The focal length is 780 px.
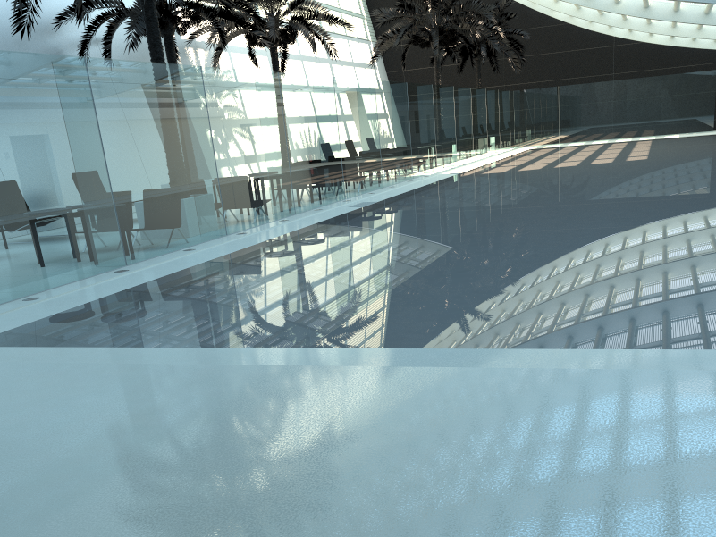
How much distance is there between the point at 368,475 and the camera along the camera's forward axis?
3437 millimetres

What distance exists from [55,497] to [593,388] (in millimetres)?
2872

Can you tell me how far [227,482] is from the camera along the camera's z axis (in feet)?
11.6

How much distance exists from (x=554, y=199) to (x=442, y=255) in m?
6.03

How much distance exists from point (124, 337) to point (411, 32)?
84.5 ft

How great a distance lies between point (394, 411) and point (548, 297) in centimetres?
307

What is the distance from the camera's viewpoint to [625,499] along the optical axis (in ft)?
9.76

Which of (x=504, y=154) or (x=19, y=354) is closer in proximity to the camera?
(x=19, y=354)

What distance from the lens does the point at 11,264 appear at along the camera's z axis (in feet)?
30.1

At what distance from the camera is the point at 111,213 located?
1094 cm

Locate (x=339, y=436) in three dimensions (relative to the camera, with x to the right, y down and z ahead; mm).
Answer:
(-99, 860, 3957)

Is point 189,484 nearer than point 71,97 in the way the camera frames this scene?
Yes

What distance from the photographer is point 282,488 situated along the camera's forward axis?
3391 millimetres

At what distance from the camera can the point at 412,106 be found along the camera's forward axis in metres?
24.3

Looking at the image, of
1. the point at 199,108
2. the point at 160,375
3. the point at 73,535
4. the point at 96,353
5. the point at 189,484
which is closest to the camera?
the point at 73,535

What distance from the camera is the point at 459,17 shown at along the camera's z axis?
3159 cm

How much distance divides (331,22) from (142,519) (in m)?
24.9

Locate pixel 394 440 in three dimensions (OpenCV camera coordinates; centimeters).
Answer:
(18, 85, 384)

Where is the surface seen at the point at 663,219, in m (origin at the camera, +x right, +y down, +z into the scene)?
(4.26, -0.67, 11.10)

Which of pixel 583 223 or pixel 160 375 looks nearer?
pixel 160 375

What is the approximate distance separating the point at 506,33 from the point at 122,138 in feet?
100

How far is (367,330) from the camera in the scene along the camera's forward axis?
20.9 ft

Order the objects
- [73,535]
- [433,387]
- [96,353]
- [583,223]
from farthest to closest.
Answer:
[583,223], [96,353], [433,387], [73,535]
